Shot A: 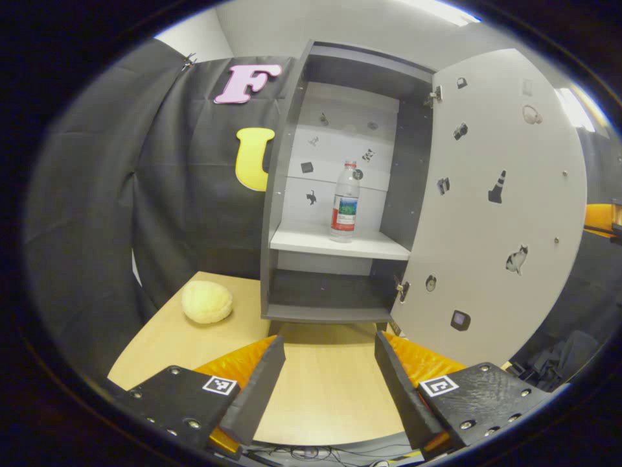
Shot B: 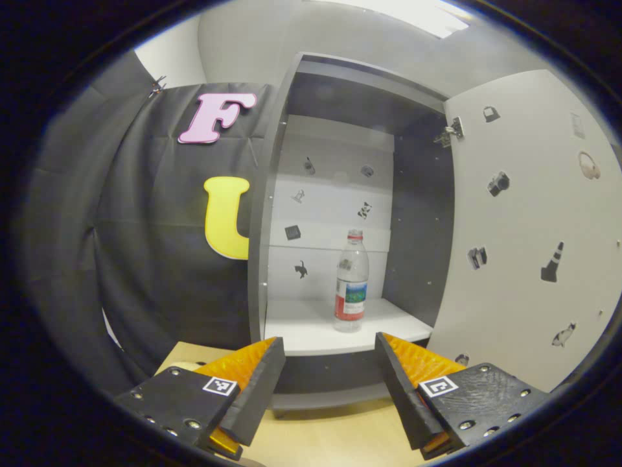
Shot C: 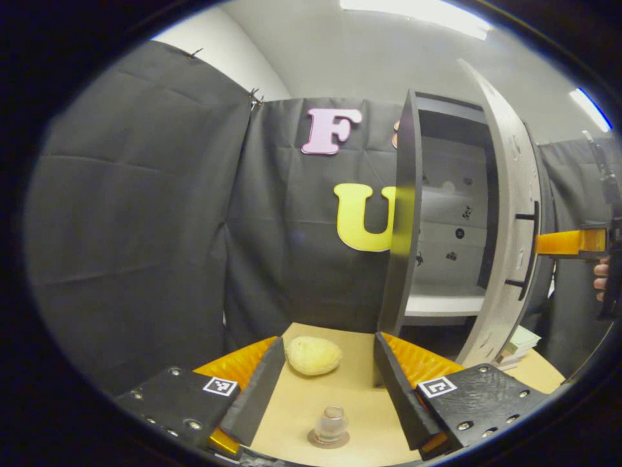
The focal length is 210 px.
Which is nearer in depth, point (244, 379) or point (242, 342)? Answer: point (244, 379)
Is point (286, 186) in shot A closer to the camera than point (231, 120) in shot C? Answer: yes
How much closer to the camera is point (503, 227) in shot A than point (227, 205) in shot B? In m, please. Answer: 0.465 metres
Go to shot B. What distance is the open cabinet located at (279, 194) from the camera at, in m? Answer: 0.572 metres
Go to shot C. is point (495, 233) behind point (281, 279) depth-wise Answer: no
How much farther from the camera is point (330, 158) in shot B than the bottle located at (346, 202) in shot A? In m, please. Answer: 0.080 metres
